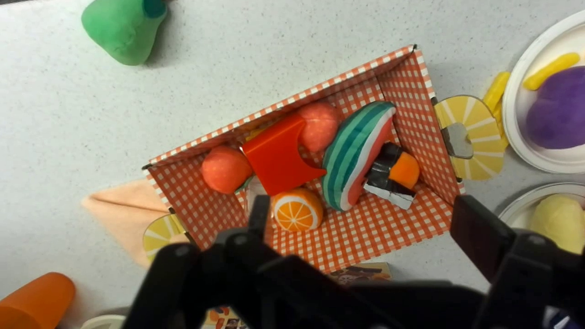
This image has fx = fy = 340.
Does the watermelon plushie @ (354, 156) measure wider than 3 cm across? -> Yes.
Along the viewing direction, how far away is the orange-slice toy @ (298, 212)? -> 38.4 cm.
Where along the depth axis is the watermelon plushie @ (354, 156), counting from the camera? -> 34.3 cm.
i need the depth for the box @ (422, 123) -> 31.5 cm.
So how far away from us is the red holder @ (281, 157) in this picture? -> 34.9 cm.
